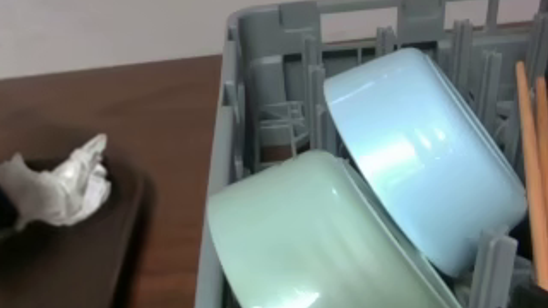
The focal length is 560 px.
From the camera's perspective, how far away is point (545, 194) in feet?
0.855

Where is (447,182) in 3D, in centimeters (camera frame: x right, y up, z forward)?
(7.4, -1.2, 24.9)

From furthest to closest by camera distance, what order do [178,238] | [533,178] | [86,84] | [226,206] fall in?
1. [86,84]
2. [178,238]
3. [533,178]
4. [226,206]

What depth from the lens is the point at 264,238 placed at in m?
0.181

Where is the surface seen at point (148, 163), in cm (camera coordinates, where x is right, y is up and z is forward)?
(-10.2, -0.8, 44.3)

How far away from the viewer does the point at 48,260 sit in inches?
13.75

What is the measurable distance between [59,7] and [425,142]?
46.0 cm

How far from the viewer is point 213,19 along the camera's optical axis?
591 millimetres

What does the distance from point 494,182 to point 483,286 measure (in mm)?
47

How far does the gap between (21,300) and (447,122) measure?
0.850 ft

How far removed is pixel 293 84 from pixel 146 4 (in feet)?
0.699

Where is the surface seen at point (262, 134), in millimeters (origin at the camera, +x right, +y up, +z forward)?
(-10, 16, 444)

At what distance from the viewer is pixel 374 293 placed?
17.0 cm

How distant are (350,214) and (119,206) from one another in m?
0.248

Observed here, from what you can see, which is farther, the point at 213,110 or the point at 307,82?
the point at 213,110

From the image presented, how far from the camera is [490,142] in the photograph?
26.6cm

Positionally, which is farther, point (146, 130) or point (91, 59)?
point (91, 59)

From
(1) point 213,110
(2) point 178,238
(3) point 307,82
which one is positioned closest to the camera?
(2) point 178,238

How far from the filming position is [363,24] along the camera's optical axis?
449 millimetres

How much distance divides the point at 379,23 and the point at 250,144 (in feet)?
0.506

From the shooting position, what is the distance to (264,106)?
1.521 ft

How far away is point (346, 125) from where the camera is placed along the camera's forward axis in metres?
0.259
